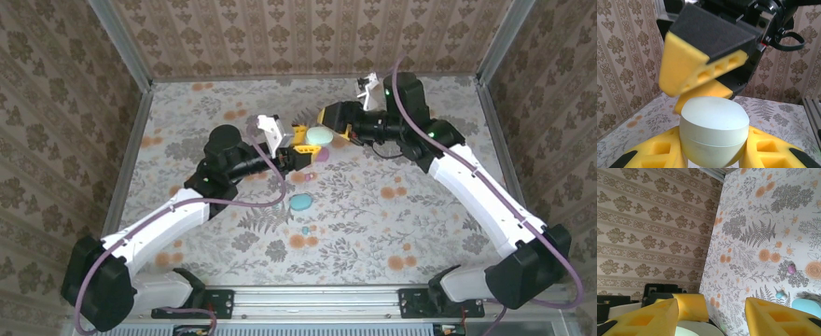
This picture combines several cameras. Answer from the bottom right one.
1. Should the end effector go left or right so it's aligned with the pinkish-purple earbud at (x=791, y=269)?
right
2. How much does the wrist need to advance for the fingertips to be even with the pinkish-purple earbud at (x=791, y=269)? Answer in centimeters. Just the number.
22
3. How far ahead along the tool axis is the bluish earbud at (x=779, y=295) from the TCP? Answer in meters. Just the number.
0.21
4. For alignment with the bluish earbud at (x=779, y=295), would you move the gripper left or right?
right
